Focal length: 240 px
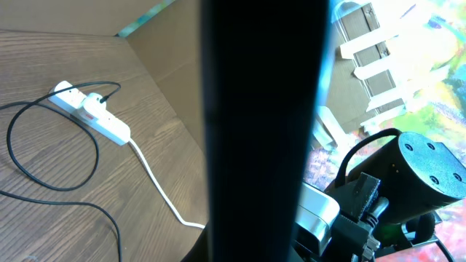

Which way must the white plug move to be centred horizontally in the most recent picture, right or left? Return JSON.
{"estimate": "right"}

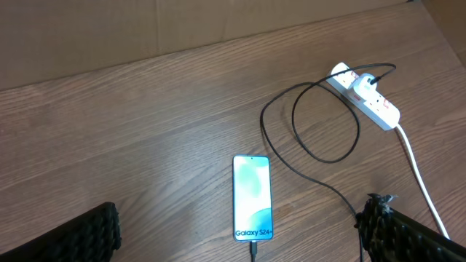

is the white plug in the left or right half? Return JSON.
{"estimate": "right"}

